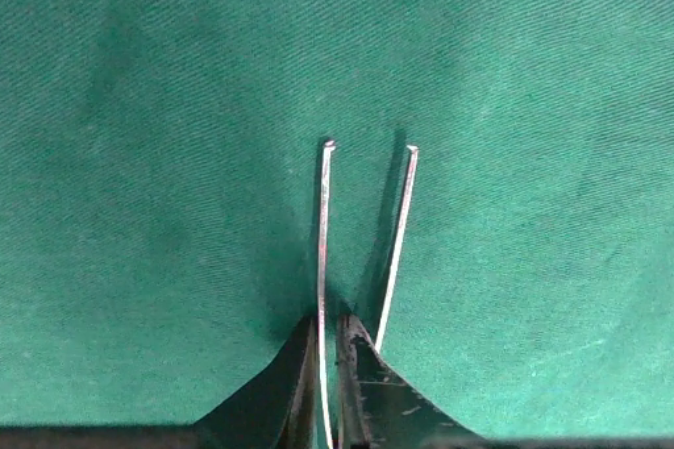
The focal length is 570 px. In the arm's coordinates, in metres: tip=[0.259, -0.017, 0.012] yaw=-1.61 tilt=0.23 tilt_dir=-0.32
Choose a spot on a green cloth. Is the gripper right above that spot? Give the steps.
Green cloth: at (51, 107)
Where the gripper would land: (326, 329)
Gap right in the image ≈ -0.051 m
Gap up in the image ≈ 0.064 m
Image right, in the arm's axes = (cos(yaw), sin(yaw)) = (cos(-1.61), sin(-1.61)) = (-0.039, -0.999)
Image up, in the arm's axes = (-sin(yaw), cos(yaw)) = (0.999, -0.039)
Move = gap right × image right + gap up × image up = -0.051 × (-0.039, -0.999) + 0.064 × (0.999, -0.039) = (0.066, 0.048) m
Goal = tip + move = (0.259, -0.017) + (0.066, 0.048) = (0.325, 0.031) m
Length of the move = √(0.066² + 0.048²) = 0.082 m
Lined up (within 0.02 m)? 0.082 ≥ 0.02, so no
